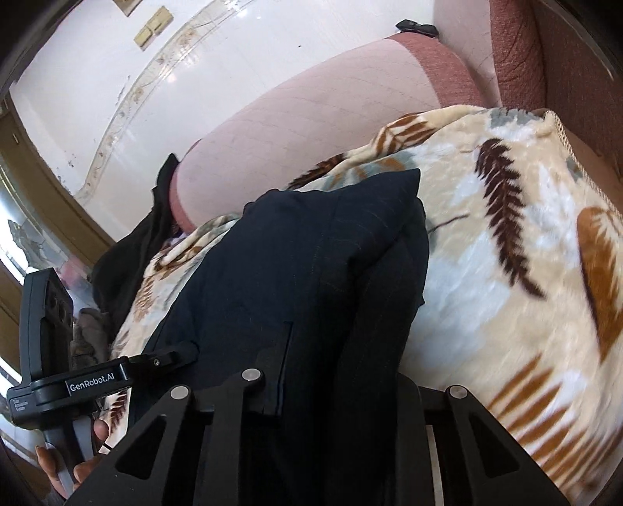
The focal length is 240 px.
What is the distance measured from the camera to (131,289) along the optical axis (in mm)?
563

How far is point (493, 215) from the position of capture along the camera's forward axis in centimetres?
18.8

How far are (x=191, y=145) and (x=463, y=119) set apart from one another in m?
0.782

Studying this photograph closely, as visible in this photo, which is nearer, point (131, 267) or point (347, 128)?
point (347, 128)

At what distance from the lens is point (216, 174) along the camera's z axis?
1.525 feet

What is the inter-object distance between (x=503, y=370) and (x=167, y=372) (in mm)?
246

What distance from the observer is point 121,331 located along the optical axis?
498 mm

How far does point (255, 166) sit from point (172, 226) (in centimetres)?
36.5

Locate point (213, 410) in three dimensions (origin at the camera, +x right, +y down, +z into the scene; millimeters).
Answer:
(-33, 47, 63)

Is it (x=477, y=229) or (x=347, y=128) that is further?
(x=347, y=128)

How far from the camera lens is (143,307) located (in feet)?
1.630

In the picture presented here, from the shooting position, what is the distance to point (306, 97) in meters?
0.353

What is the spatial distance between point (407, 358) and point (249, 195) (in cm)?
43.2

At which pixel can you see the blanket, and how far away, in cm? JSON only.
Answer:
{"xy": [506, 273], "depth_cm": 15.3}

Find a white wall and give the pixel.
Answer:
(156, 78)

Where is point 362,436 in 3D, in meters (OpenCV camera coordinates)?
(0.017, 0.061, 0.070)

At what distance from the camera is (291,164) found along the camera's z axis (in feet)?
1.351

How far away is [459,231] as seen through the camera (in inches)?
8.01

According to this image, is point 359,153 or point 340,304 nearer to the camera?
point 340,304
